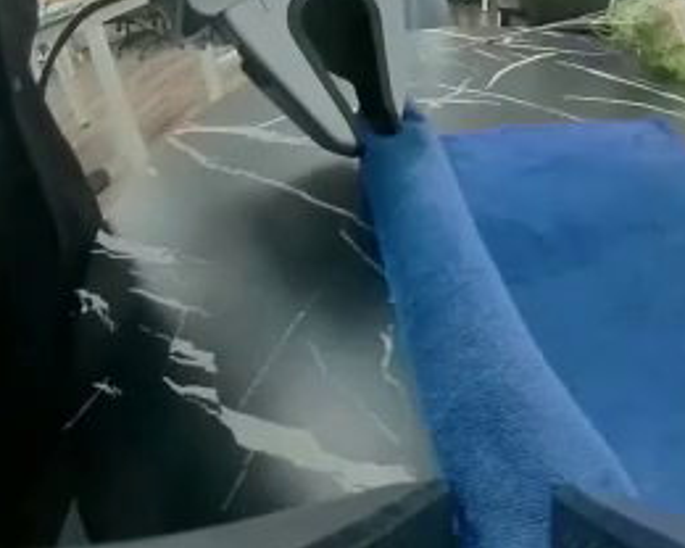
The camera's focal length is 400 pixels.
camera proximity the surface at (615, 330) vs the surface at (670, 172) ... The surface at (615, 330).
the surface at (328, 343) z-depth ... 177mm.
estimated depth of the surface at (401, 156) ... 222mm.
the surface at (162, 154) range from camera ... 343mm.
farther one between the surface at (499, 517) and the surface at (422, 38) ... The surface at (422, 38).
